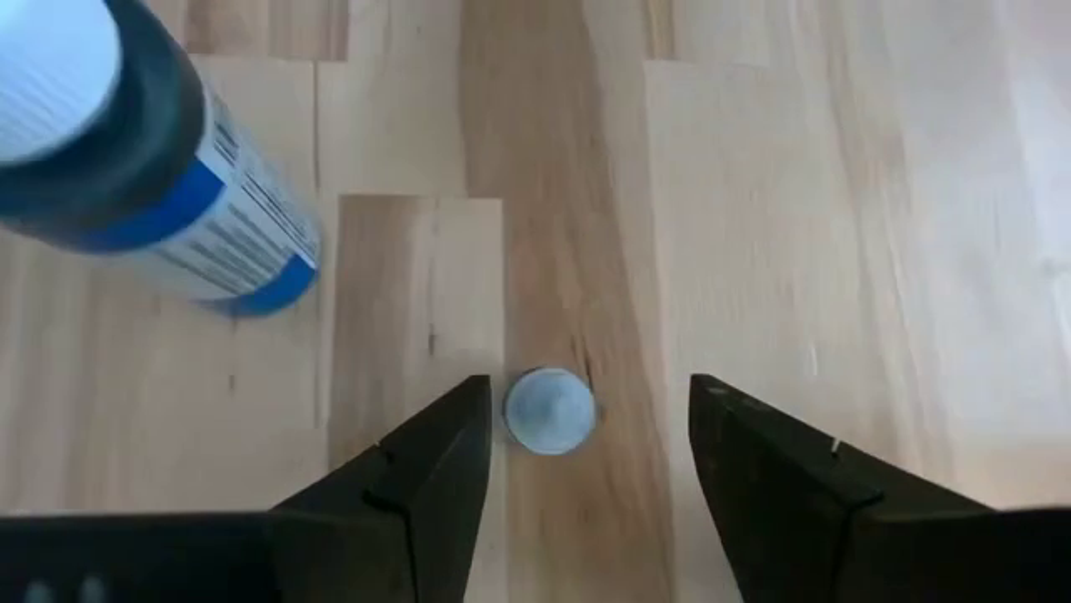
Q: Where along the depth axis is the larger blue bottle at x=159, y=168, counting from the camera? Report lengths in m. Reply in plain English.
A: The depth of the larger blue bottle at x=159, y=168 is 0.069 metres.
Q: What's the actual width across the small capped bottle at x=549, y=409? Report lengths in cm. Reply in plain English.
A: The width across the small capped bottle at x=549, y=409 works out to 2.4 centimetres.
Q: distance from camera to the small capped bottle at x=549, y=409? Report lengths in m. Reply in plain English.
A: The estimated depth of the small capped bottle at x=549, y=409 from the camera is 0.135 metres.
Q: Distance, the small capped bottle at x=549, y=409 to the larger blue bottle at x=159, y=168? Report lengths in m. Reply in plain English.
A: As the crow flies, the small capped bottle at x=549, y=409 to the larger blue bottle at x=159, y=168 is 0.095 metres.
